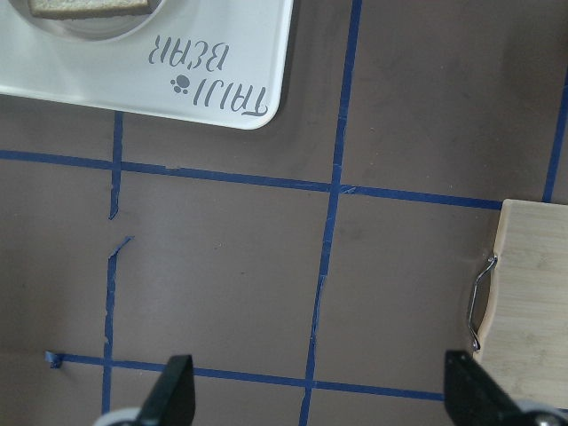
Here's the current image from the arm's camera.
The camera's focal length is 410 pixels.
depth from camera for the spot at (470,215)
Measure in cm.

46.2 centimetres.

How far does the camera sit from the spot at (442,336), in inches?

19.1 inches.

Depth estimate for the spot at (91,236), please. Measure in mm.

469 millimetres.

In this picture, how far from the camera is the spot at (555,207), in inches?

17.6 inches.

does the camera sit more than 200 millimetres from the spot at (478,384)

No.

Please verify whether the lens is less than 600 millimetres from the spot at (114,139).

Yes.

